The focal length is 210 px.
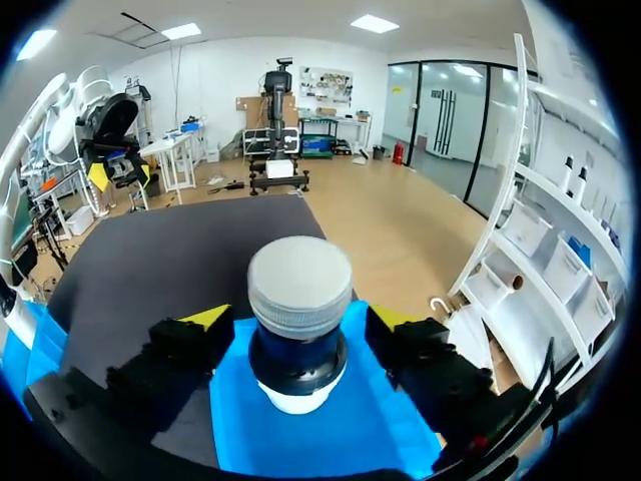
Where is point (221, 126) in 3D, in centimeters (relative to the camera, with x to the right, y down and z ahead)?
(-161.9, -201.0, 334.6)

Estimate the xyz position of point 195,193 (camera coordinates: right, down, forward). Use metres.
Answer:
(-1.398, -0.504, 2.328)

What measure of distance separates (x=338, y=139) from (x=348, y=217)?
8.463 feet

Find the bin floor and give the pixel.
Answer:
[331, 430]

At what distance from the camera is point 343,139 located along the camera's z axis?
4.103 m

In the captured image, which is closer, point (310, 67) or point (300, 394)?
point (300, 394)

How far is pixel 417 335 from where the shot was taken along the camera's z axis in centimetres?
6.6

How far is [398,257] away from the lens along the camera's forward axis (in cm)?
160.7

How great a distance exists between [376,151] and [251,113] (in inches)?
97.11

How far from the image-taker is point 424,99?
2900 millimetres

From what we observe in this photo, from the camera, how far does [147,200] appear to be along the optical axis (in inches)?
83.65

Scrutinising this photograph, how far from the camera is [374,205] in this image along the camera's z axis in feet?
7.513

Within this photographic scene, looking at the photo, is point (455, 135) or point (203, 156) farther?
point (203, 156)

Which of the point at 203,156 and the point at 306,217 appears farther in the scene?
the point at 203,156

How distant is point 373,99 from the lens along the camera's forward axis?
148.73 inches

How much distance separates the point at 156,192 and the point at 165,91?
223.3 centimetres

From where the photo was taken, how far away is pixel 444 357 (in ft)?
0.179

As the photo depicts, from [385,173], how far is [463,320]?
2769 millimetres

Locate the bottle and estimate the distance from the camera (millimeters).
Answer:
[299, 292], 65 millimeters
